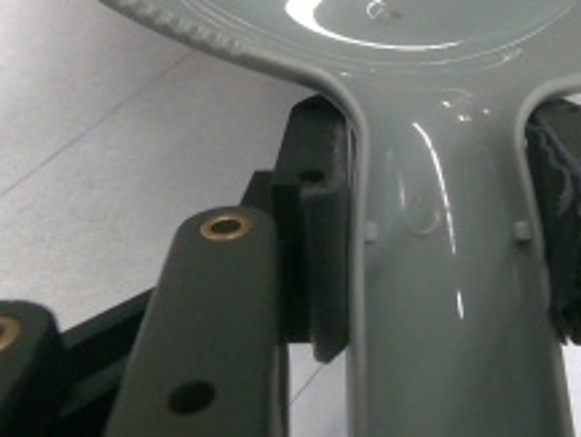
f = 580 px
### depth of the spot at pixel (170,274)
Around 7.3 cm.

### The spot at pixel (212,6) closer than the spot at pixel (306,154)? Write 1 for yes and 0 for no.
0

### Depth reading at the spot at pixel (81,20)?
About 18.8 cm from the camera.

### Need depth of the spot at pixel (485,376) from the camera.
Somewhere near 8.2 cm.

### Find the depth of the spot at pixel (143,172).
About 17.0 cm.

